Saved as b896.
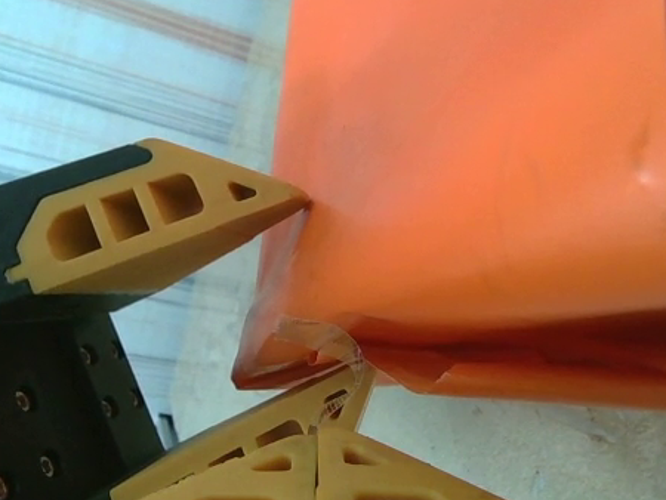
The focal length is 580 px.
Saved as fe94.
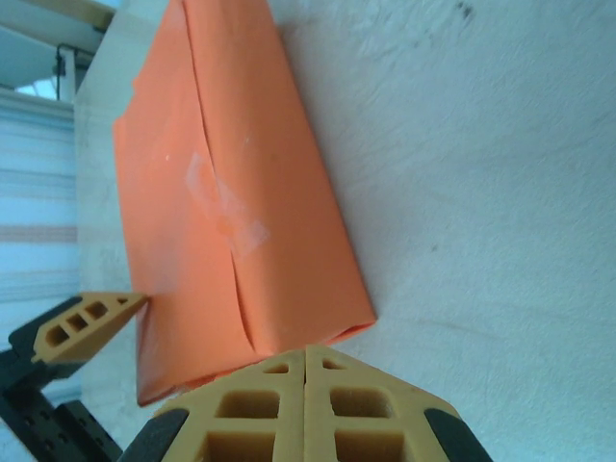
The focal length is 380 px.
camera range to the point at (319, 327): 16.8 cm
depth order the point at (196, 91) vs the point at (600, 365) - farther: the point at (196, 91)
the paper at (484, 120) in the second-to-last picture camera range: 7.4 cm
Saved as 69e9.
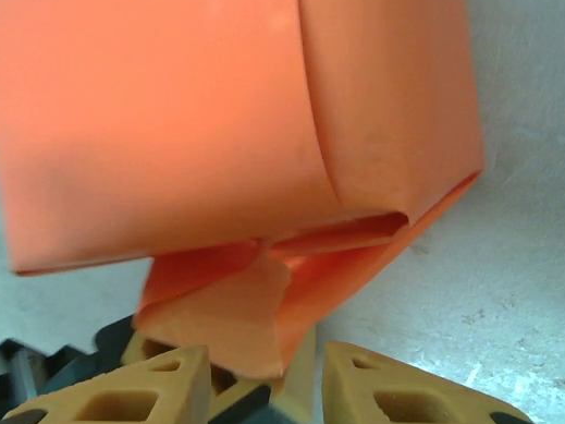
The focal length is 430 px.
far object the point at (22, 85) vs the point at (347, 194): the point at (22, 85)
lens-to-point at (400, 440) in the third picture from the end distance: 21.4 cm
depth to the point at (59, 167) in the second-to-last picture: 74.0 cm
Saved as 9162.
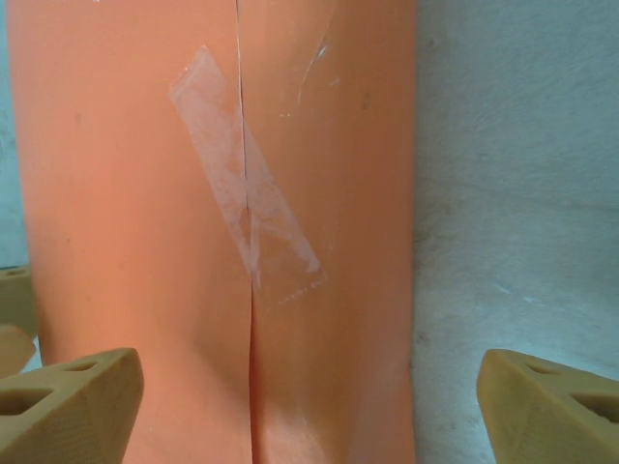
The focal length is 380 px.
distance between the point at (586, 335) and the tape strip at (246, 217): 10.7 cm
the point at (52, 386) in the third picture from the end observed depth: 65.7 cm
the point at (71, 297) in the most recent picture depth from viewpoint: 14.9 cm
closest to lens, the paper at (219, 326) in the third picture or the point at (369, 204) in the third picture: the point at (369, 204) in the third picture
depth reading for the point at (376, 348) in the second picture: 19.8 cm
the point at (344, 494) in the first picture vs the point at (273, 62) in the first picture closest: the point at (344, 494) in the first picture
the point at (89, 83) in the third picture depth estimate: 11.2 cm
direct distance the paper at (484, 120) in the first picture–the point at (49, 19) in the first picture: 70.0 cm
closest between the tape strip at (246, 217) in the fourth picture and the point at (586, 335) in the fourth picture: the tape strip at (246, 217) in the fourth picture
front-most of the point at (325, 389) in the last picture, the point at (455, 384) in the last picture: the point at (325, 389) in the last picture
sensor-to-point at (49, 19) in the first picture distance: 63.9 cm
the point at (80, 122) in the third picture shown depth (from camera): 11.6 cm
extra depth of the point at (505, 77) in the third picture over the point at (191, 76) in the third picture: 3.0 cm
